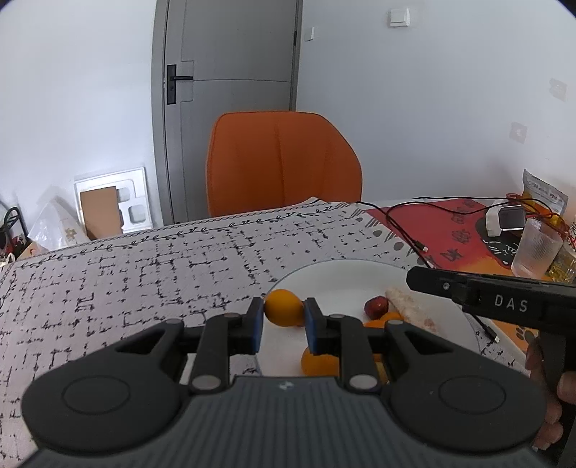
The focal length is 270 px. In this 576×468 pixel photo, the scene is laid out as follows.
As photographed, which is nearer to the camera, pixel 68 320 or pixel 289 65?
pixel 68 320

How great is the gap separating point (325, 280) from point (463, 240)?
1.150ft

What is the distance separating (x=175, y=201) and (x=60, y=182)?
30.44 inches

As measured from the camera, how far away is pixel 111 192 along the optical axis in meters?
1.275

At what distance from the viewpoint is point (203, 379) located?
0.197 feet

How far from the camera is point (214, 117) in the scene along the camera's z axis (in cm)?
139.4

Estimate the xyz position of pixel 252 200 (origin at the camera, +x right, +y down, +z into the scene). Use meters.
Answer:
(-0.083, -0.100, 0.660)

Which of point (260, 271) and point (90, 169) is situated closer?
point (260, 271)

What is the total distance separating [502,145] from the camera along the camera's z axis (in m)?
0.554

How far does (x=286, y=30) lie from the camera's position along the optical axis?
127.6 cm

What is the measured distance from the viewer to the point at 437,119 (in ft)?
2.439

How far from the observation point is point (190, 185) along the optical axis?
152.8 cm

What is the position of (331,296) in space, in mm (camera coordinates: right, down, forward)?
(47, 57, 266)

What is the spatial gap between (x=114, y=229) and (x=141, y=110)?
70.9cm

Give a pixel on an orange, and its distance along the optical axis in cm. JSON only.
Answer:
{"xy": [283, 308], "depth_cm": 14.2}

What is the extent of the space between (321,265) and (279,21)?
5.448 feet

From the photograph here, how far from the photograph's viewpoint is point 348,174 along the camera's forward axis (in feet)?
2.487

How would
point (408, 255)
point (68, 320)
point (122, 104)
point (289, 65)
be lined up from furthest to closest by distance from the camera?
point (289, 65), point (122, 104), point (408, 255), point (68, 320)
